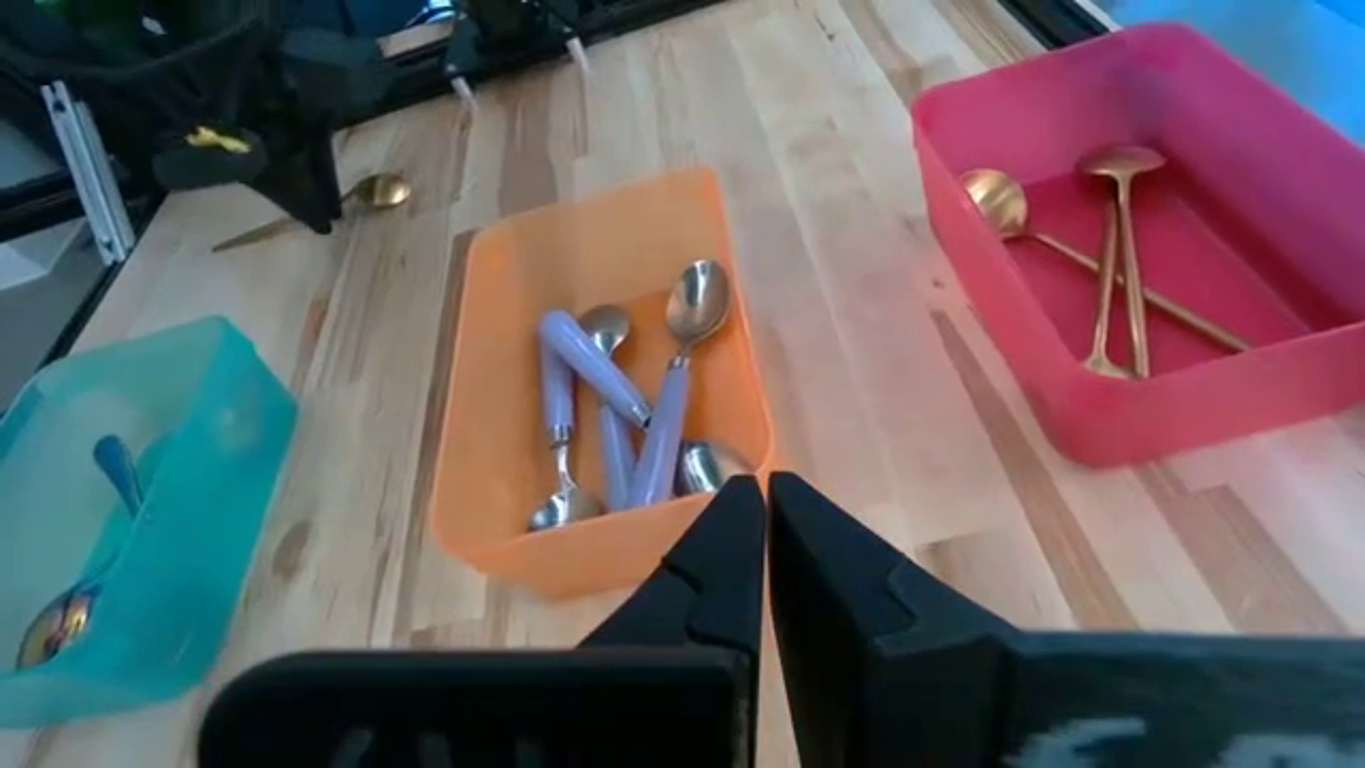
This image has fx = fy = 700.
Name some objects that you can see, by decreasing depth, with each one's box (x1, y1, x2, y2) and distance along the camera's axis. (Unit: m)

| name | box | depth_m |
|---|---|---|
| gold spoon | [211, 173, 412, 252] | 0.533 |
| purple handled spoon | [578, 305, 636, 512] | 0.367 |
| orange plastic bin | [429, 169, 774, 597] | 0.365 |
| purple handled spoon | [629, 260, 732, 506] | 0.348 |
| gold spoon | [962, 169, 1252, 352] | 0.337 |
| gold spoon | [1077, 145, 1167, 378] | 0.332 |
| teal plastic bin | [0, 318, 296, 727] | 0.331 |
| blue handled spoon | [15, 435, 143, 668] | 0.330 |
| purple handled spoon | [529, 343, 601, 531] | 0.299 |
| pink plastic bin | [913, 23, 1365, 465] | 0.289 |
| gold spoon | [1083, 205, 1133, 378] | 0.284 |

